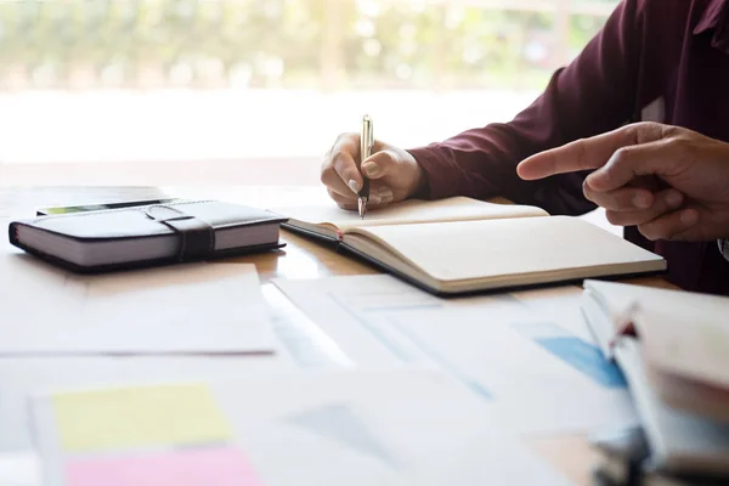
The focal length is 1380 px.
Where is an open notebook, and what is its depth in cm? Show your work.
Pixel: (474, 244)
Endpoints: (284, 226), (663, 263)
Apparent span = sqrt((663 - 284)**2 + (263 - 226)**2) = 381 px
Actual span ~ 30.8 cm
Depth = focal length * actual span / apparent span = 1380 * 30.8 / 381 = 111.6 cm
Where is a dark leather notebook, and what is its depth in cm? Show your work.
Pixel: (147, 235)
Endpoints: (11, 242), (278, 227)
Apparent span = sqrt((278 - 11)**2 + (242 - 227)**2) = 267 px
Actual span ~ 21.1 cm
Depth = focal length * actual span / apparent span = 1380 * 21.1 / 267 = 109.1 cm
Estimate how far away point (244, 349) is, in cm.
89.7
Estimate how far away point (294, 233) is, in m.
1.22
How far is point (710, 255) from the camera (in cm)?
135.4
